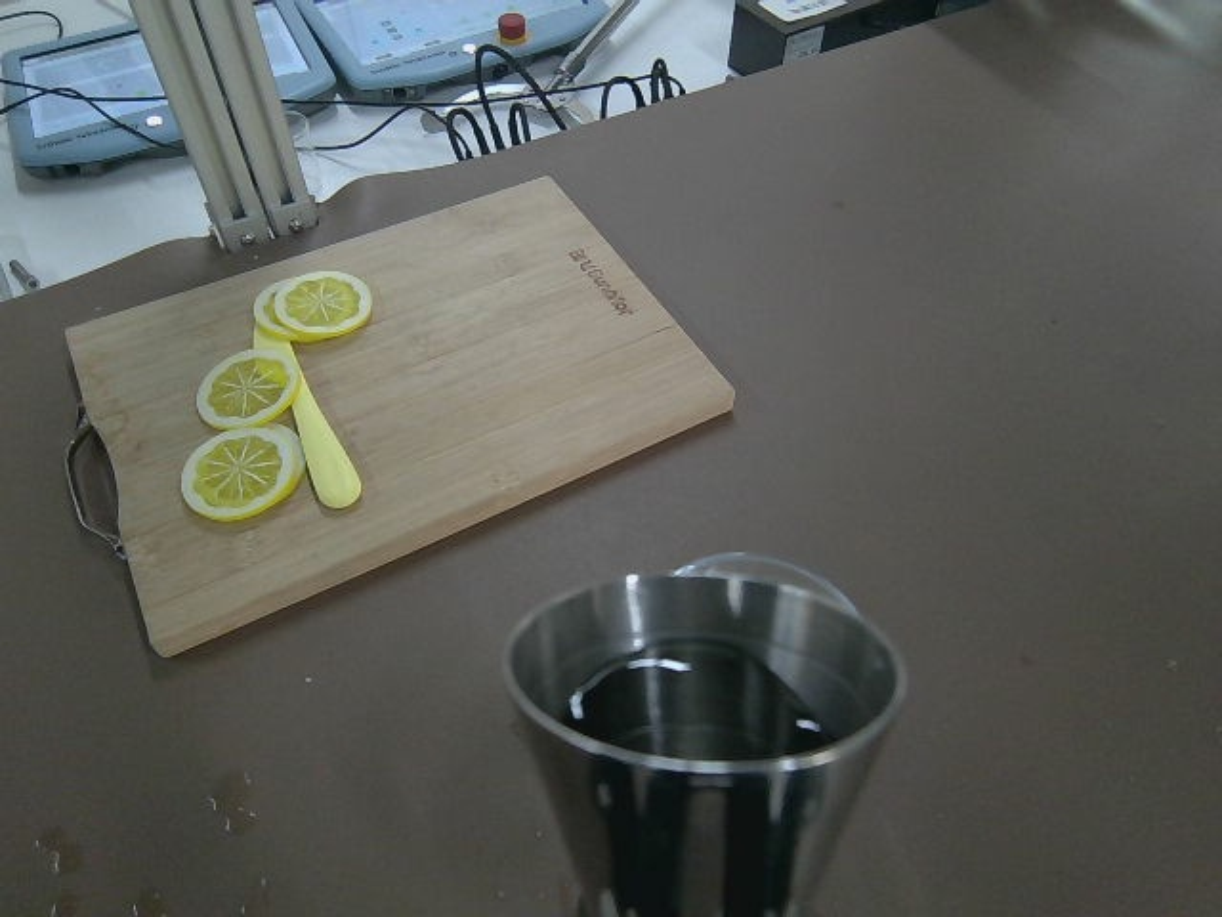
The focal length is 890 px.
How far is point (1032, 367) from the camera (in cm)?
55.0
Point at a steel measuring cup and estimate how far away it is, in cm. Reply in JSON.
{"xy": [703, 782], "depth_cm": 19.3}
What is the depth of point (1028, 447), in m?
0.512
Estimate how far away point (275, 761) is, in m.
0.397
